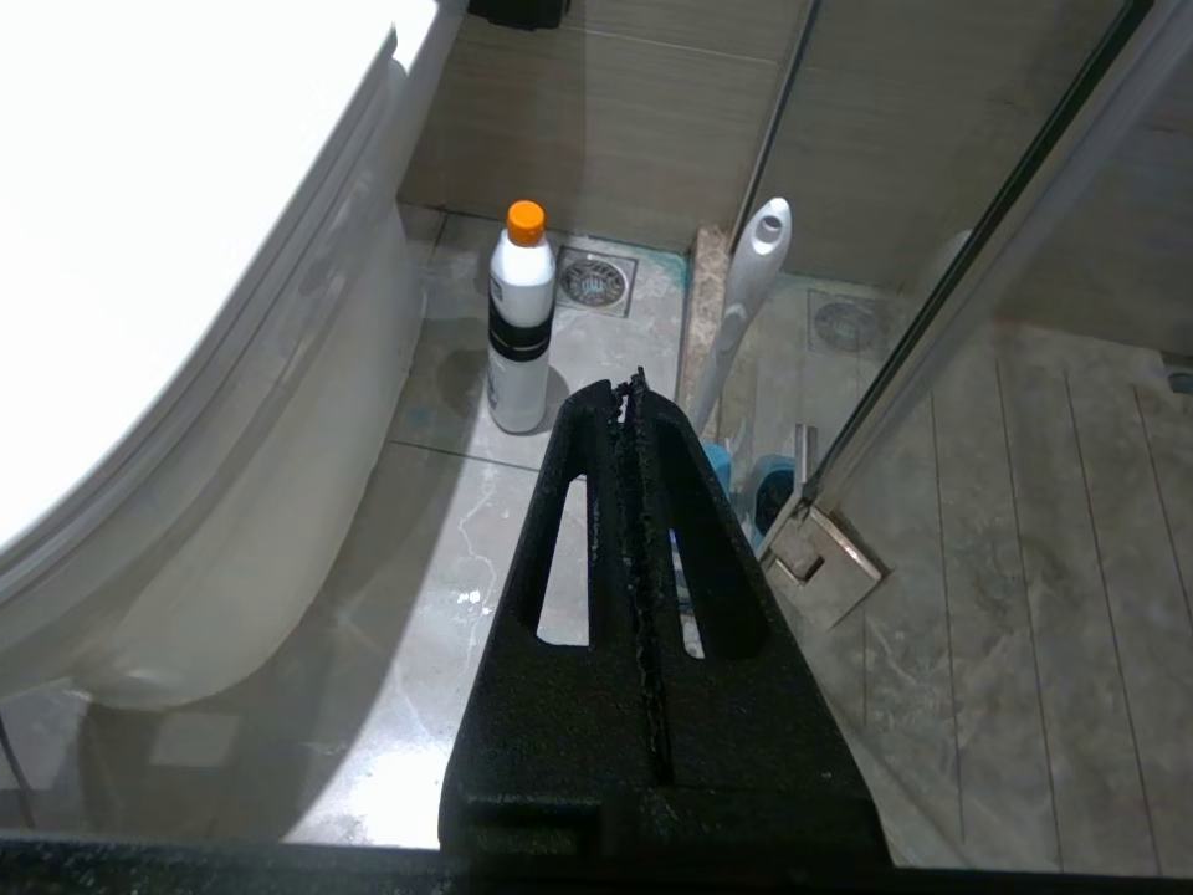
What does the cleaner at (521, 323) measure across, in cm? roughly 5.7cm
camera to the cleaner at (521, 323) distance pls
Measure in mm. Approximately 709mm.
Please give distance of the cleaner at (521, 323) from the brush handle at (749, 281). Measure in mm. Estimated: 292mm.
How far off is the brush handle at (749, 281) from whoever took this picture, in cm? Roughly 44.9cm from the viewpoint.
